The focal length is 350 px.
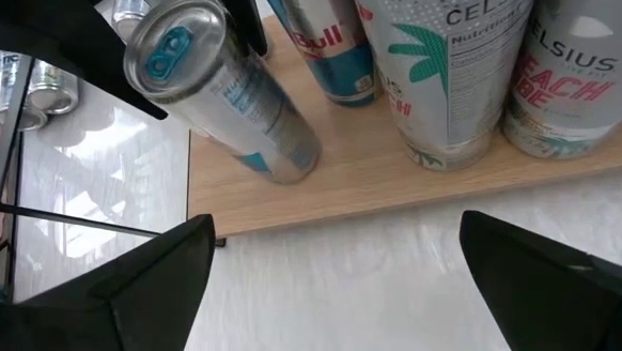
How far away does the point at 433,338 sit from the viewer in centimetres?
23.6

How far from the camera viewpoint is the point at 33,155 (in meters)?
0.470

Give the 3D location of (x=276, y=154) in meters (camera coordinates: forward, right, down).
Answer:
(0.211, -0.021, -0.013)

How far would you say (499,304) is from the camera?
0.296ft

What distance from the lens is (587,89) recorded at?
0.132 m

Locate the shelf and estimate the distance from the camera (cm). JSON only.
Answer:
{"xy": [413, 186], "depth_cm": 23.0}

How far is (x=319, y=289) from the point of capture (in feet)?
0.898

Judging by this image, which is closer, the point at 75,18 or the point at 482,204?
the point at 75,18

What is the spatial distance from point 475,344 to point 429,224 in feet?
0.274

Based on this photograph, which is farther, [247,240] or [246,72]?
[247,240]

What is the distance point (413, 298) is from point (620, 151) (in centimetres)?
15.0

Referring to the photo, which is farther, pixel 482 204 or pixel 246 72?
pixel 482 204

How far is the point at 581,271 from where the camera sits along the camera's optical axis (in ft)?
0.222

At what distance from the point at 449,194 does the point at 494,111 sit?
0.071 meters

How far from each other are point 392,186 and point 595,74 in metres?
0.128

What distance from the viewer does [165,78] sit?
0.134 meters

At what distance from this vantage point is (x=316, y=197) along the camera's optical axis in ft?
0.829

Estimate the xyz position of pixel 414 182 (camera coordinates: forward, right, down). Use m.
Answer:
(0.230, 0.068, 0.005)
